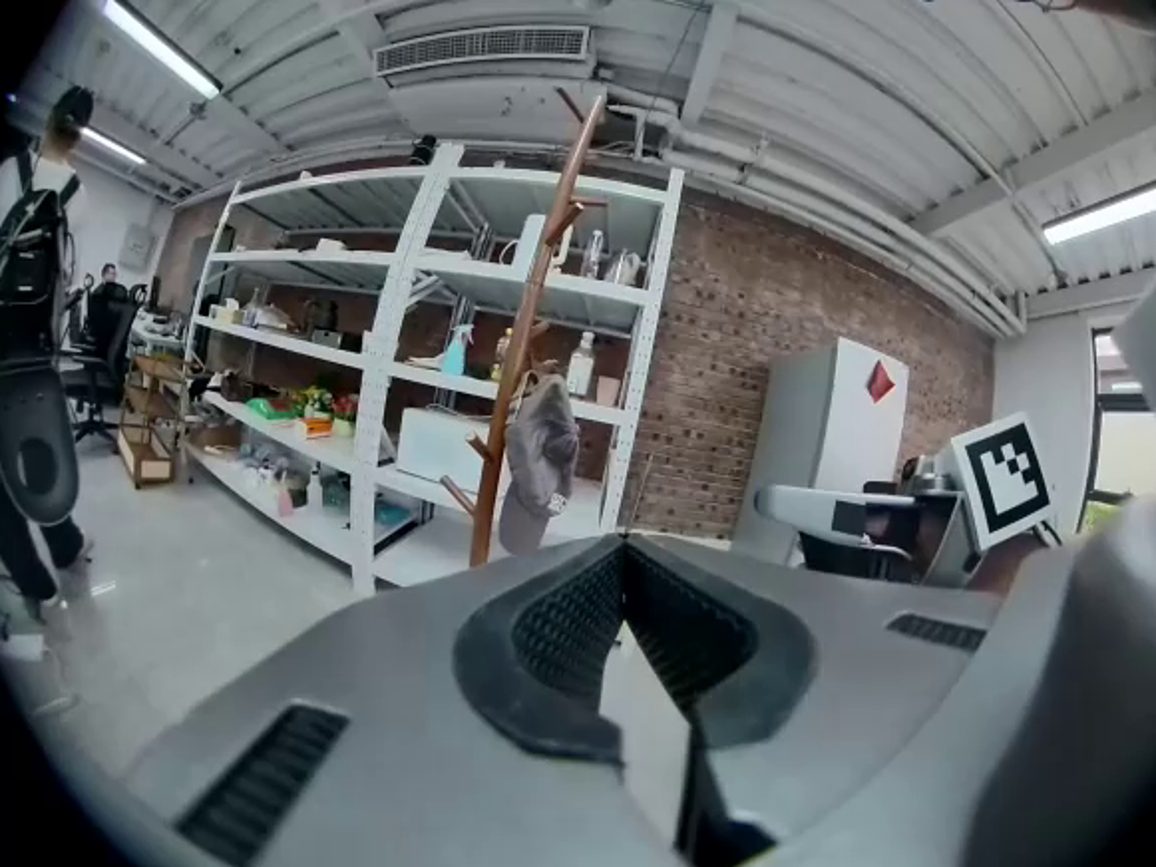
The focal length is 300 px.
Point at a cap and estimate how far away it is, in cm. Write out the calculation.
Location: (540, 466)
Edge pixels: (505, 456), (575, 462)
Size in pixels = sqrt((575 - 505)^2 + (462 - 456)^2) = 70 px
Physical size: about 10.7 cm
Depth = focal length * physical size / size in pixels = 300 * 10.7 / 70 = 45.9 cm
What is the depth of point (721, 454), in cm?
167.2
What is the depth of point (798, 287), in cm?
172.9
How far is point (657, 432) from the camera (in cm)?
164.7
